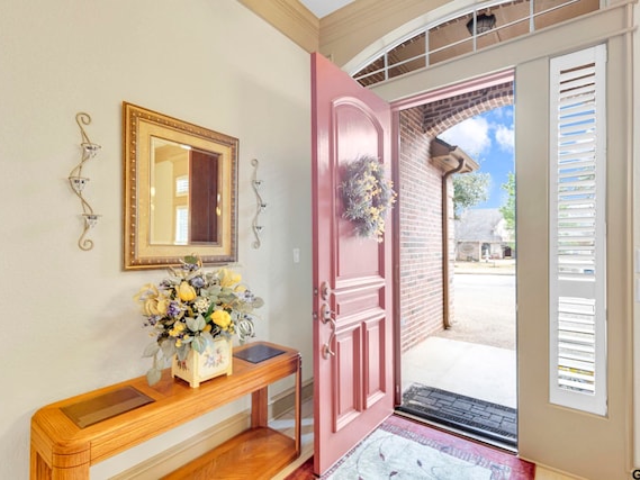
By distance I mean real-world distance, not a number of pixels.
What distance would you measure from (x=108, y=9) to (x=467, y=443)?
321 centimetres

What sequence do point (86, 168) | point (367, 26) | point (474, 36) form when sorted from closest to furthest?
point (86, 168) < point (474, 36) < point (367, 26)

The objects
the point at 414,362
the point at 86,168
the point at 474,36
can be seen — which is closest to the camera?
the point at 86,168

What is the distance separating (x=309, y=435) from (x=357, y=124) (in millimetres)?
2163

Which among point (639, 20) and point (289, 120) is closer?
point (639, 20)

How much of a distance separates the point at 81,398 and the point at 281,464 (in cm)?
111

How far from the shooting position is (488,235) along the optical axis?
758 centimetres

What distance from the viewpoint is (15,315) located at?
1.31 meters

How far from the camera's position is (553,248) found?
1.83 m

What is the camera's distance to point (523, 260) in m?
1.92

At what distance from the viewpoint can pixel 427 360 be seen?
364 cm

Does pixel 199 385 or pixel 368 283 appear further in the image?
pixel 368 283

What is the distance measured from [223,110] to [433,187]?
348 centimetres

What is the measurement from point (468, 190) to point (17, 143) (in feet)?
24.1

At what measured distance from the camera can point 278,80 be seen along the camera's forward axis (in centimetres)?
243

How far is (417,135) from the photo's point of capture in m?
4.17

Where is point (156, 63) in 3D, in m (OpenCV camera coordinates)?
(-0.87, -0.94, 1.73)

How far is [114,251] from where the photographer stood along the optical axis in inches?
61.8

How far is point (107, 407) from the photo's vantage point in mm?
1325

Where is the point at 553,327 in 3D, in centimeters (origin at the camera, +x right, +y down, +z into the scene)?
(137, 51, 183)

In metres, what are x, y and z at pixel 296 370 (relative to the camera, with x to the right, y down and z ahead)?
(-0.14, 0.79, 1.94)

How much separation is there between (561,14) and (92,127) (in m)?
2.91

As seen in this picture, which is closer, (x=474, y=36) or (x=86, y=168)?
(x=86, y=168)
